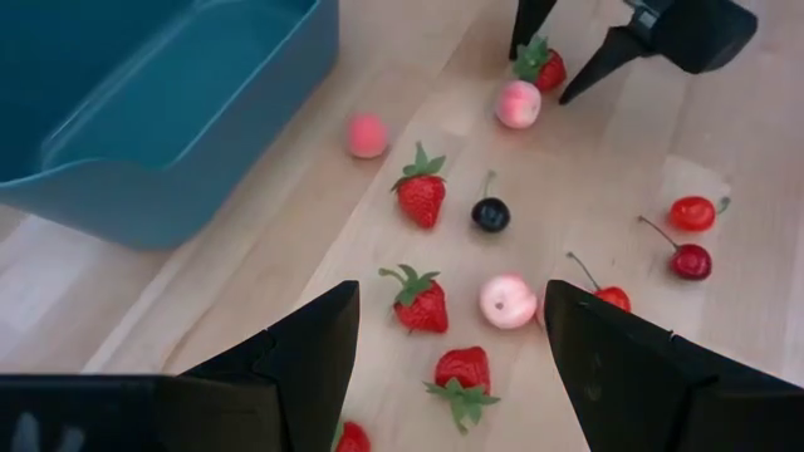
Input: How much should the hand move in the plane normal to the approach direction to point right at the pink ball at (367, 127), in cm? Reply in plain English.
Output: Needs 3.8cm to the left and 2.5cm up to point at the pink ball at (367, 127).
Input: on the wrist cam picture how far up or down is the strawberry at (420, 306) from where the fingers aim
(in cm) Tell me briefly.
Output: Looks like 6.6cm down.
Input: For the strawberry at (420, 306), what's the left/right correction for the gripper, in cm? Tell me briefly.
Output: Looks like 0.2cm to the left.
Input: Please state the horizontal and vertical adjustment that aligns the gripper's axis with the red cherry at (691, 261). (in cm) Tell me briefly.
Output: It's 17.0cm to the right and 5.0cm down.
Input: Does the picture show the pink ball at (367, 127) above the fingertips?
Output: Yes.
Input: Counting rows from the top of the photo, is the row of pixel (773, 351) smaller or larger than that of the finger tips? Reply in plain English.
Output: The row number is larger for pixel (773, 351).
